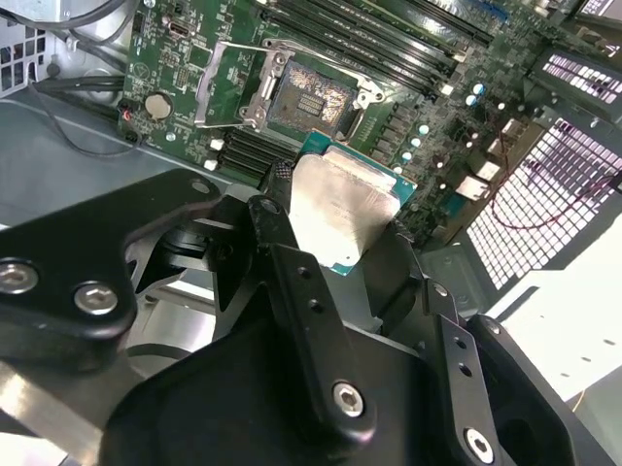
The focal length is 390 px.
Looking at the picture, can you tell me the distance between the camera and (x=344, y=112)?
1.022 feet

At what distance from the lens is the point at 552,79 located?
0.267 meters

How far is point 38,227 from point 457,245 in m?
0.318

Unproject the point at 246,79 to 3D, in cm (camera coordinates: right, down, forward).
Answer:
(-4.9, -11.9, 30.1)

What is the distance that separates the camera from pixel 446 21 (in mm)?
272

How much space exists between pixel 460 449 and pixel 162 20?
304 mm

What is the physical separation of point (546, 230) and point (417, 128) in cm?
12.6

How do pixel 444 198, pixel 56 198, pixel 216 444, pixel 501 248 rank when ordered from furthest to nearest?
pixel 444 198 → pixel 501 248 → pixel 56 198 → pixel 216 444

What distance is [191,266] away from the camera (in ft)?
0.352

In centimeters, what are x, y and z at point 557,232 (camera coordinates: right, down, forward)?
(15.7, 0.1, 24.2)

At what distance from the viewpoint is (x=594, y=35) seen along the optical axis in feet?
0.724

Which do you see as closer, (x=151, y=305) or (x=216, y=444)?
(x=216, y=444)

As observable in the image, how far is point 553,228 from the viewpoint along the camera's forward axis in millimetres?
246

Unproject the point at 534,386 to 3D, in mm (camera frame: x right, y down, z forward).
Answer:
(54, 38, 92)

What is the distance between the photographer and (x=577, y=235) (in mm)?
225

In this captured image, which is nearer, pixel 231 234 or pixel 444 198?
pixel 231 234

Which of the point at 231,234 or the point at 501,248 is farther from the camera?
the point at 501,248

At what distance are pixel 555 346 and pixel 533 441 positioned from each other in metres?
0.503

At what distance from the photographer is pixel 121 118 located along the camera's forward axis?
32.1 centimetres

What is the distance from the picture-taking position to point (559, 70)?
10.37 inches

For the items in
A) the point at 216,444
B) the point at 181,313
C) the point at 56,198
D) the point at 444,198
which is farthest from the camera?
the point at 181,313

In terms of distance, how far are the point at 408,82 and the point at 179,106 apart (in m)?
0.185

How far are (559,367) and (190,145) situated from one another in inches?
21.69
